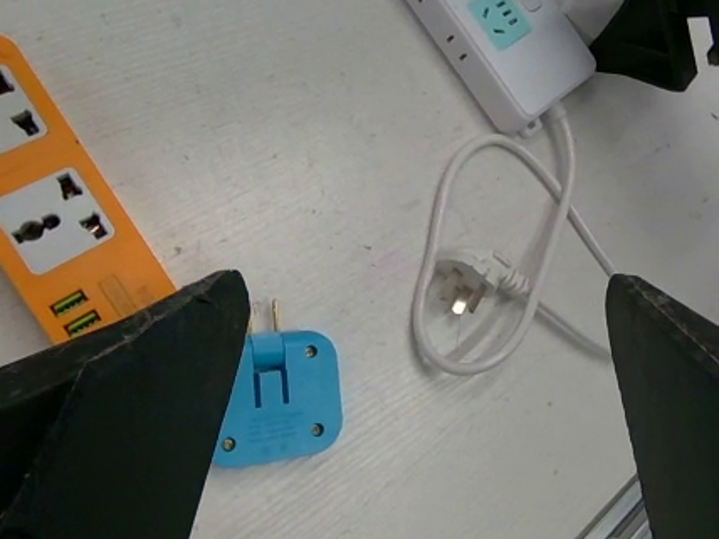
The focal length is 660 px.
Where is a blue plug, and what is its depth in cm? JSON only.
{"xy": [272, 402], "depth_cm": 29.7}
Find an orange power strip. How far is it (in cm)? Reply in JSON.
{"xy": [32, 200], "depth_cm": 25.9}
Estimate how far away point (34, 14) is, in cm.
30.4
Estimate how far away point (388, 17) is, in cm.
39.4
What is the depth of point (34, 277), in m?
0.253
